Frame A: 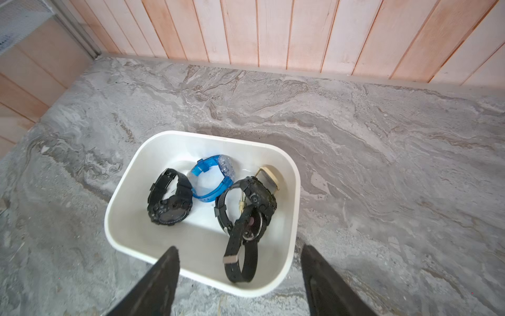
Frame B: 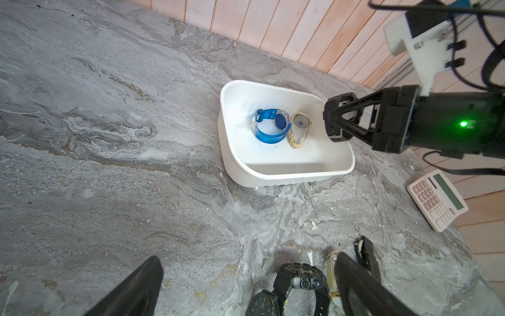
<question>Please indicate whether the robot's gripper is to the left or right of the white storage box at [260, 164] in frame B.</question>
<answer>left</answer>
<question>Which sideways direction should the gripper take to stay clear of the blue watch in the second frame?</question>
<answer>left</answer>
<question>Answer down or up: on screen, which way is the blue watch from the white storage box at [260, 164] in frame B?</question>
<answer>up</answer>
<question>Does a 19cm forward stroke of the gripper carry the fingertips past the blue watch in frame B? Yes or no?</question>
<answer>no</answer>
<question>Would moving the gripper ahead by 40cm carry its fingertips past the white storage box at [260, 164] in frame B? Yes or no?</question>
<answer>yes</answer>
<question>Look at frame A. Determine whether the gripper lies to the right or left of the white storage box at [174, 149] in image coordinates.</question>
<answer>right</answer>
